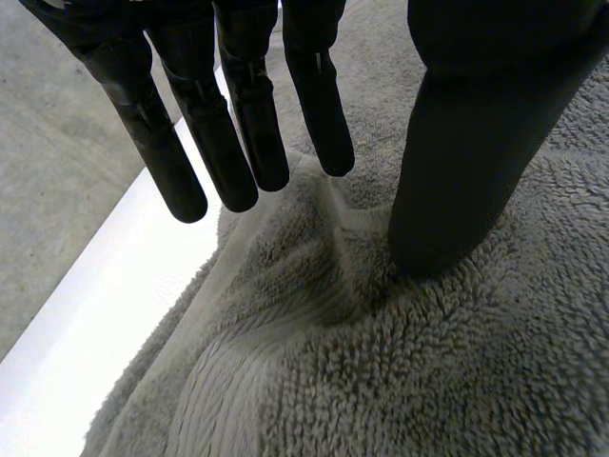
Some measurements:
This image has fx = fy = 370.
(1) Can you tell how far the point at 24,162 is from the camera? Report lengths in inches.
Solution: 19.8 in
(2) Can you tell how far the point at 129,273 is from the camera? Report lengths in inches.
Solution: 16.9 in
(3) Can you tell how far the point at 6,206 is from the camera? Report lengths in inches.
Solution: 19.4 in
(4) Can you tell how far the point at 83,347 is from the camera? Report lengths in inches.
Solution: 15.6 in
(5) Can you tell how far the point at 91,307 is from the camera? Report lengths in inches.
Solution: 17.2 in
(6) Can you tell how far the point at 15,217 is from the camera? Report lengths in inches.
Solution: 19.6 in
